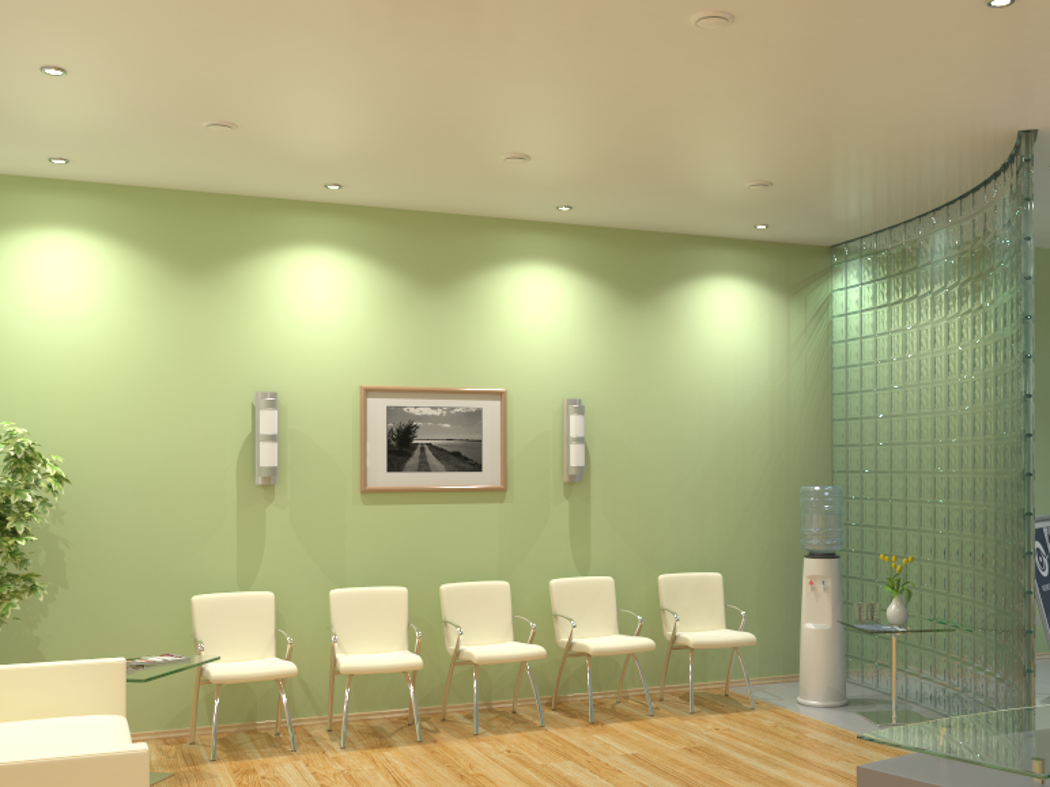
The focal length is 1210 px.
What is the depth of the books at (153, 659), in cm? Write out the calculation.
Edge pixels: (126, 663), (186, 655)
True span ≈ 31.9 cm
Apparent span = √((186 − 126)² + (663 − 655)²) = 61 px
Distance = focal length × true span / apparent span = 1210 × 31.9 / 61 = 632.8 cm
